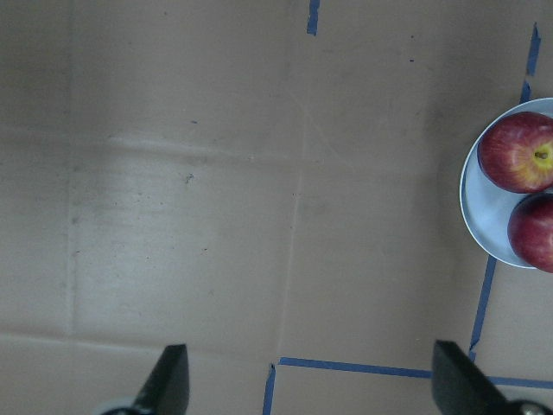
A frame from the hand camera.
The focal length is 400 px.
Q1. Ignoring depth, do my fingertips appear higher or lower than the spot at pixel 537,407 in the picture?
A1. Higher

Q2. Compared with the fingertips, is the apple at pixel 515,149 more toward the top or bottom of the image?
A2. Top

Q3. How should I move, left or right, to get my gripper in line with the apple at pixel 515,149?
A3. Right

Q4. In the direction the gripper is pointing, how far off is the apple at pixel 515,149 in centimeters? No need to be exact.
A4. Around 23cm

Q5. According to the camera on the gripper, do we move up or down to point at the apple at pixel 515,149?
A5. Up

